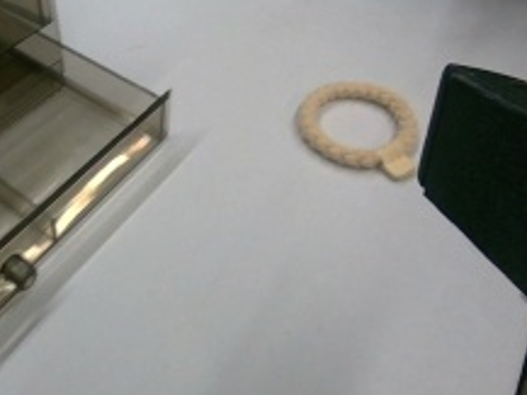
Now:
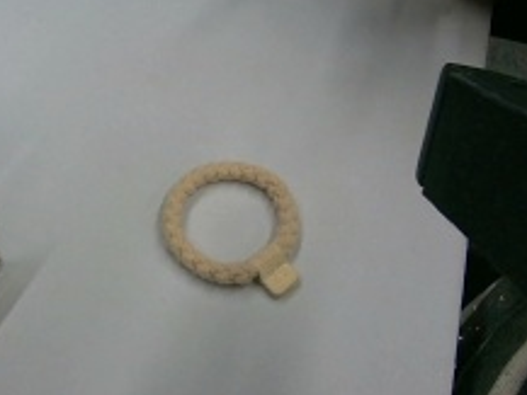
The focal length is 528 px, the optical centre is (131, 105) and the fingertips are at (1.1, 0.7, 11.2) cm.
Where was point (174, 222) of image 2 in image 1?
[309, 118]
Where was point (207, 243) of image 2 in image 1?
[337, 136]
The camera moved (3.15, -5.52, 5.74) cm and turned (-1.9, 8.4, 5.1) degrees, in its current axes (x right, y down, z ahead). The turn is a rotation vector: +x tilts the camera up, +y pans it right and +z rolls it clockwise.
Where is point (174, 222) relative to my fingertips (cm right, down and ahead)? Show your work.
In image 1: (309, 118)
Lens distortion: small
Corrected for the turn = (309, 118) rotated by (1.9, -8.4, -5.1) degrees = (226, 88)
Disparity in y = 88 - 222 = -134 px
Pixels from centre = 88 - 105 = -17 px
Depth = (focal length · move down - pixels from centre · move ahead) / disparity = (528 · (-5.52) - (-17) · 5.74) / (-134) = (-2914.56 - (-97.58)) / (-134) = -2816.98 / (-134) = 21.0 cm
Right of the camera = (x - centre x) · depth / focal length = (174 - 131) · 21.0 / 528 = 1.7 cm
Down from the camera = (y - centre y) · depth / focal length = (222 - 105) · 21.0 / 528 = 4.7 cm
From the fingertips = (right, down, depth) - fingertips = (1.7, 4.7, 21.0) - (1.1, 0.7, 11.2) = (0.6, 4.0, 9.8) cm
Between the fingers? no
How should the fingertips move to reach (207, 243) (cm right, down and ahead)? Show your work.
In image 1: (337, 136)
Lens distortion: small
Corrected for the turn = (337, 136) rotated by (1.9, -8.4, -5.1) degrees = (253, 103)
Disparity in y = 103 - 243 = -140 px
Pixels from centre = 103 - 105 = -2 px
Depth = (focal length · move down - pixels from centre · move ahead) / disparity = (528 · (-5.52) - (-2) · 5.74) / (-140) = (-2914.56 - (-11.48)) / (-140) = -2903.08 / (-140) = 20.7 cm
Right of the camera = (x - centre x) · depth / focal length = (207 - 131) · 20.7 / 528 = 3.0 cm
Down from the camera = (y - centre y) · depth / focal length = (243 - 105) · 20.7 / 528 = 5.4 cm
From the fingertips = (right, down, depth) - fingertips = (3.0, 5.4, 20.7) - (1.1, 0.7, 11.2) = (1.9, 4.7, 9.5) cm
Between the fingers? no
